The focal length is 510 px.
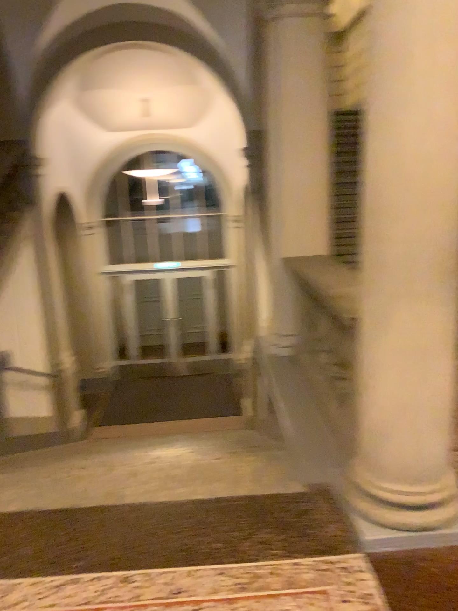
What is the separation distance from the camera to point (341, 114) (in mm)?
1999

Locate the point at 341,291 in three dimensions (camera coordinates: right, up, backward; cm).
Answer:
(53, 4, -237)

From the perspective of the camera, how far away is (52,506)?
244 cm

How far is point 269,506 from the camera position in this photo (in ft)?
7.80

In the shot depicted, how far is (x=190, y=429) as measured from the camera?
456 cm

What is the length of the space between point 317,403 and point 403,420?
3.47ft

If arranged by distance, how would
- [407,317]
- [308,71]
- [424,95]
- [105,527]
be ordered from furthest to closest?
[308,71], [105,527], [407,317], [424,95]

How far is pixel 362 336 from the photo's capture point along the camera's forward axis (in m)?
2.05

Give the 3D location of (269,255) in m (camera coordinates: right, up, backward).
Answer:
(0.36, 0.38, -4.44)

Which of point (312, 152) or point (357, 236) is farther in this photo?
point (312, 152)

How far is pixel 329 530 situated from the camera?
219cm

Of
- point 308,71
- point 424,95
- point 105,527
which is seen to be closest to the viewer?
point 424,95

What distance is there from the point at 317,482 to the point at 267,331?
2.22 meters

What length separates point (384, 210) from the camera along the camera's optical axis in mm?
1902

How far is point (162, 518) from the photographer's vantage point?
2.32 metres

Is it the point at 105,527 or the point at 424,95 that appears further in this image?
the point at 105,527

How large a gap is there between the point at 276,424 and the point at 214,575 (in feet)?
5.09

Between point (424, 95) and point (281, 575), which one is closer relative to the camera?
point (424, 95)

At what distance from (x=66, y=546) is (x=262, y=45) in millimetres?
3734

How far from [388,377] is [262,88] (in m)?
2.93

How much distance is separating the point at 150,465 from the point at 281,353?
71.5 inches

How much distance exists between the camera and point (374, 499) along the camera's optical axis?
216 centimetres

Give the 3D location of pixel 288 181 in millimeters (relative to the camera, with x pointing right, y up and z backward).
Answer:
(512, 991, -4273)
